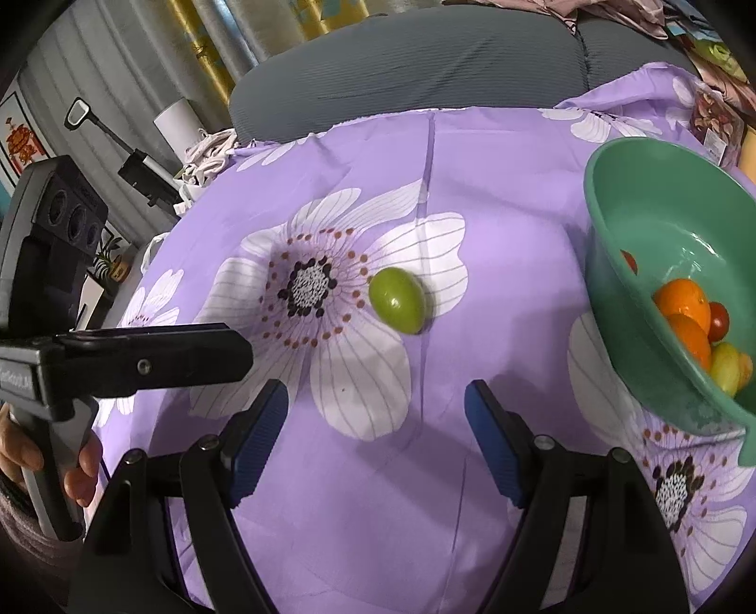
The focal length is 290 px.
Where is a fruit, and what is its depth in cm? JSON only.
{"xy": [397, 295], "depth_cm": 17.1}
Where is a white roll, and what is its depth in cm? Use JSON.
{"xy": [179, 124], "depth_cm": 74.3}
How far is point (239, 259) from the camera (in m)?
0.25
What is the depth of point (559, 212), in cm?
19.2
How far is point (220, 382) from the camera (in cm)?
8.6
